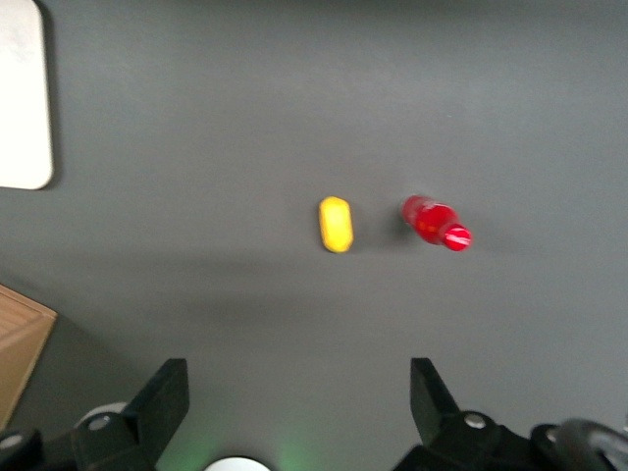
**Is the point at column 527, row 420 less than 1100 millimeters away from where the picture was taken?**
Yep.

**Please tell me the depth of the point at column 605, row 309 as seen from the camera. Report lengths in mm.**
The camera is 605 millimeters from the point at column 605, row 309.

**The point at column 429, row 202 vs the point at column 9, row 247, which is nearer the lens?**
That would be the point at column 429, row 202.

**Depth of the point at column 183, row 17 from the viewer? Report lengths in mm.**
It's 510 millimeters away.

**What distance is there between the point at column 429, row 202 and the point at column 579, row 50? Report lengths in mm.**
Looks like 307 millimeters.

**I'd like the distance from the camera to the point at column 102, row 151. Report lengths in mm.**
Depth: 550 millimeters.

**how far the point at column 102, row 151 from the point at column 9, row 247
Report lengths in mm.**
My estimate is 221 millimeters.

